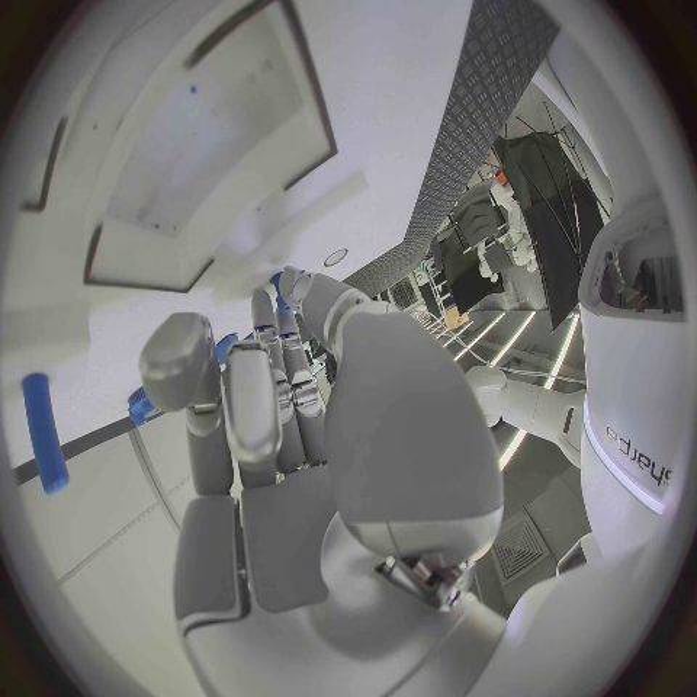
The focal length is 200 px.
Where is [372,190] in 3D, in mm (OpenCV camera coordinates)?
(19, -78, 105)

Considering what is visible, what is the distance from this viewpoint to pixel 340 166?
74 millimetres

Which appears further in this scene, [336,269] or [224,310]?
[336,269]

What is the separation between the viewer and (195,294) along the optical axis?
0.294 ft

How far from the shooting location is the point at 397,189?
0.116 metres

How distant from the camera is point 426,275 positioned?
10.496 ft

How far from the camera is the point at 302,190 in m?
0.074

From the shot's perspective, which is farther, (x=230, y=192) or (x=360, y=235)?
(x=360, y=235)

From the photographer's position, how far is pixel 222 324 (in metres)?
0.143

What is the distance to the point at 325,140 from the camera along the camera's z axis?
4.1 cm

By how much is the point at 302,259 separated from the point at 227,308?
61 mm

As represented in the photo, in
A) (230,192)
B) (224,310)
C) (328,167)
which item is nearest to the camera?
(230,192)

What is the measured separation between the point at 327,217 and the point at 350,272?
5.15 inches

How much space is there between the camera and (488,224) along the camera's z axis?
127.6 cm

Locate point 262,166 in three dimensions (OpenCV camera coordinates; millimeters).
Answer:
(-21, -38, 40)

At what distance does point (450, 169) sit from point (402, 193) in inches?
2.03

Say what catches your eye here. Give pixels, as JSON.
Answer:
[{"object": "blue peg", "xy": [45, 433]}, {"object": "board", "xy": [206, 141]}]

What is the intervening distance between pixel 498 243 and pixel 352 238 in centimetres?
279.8
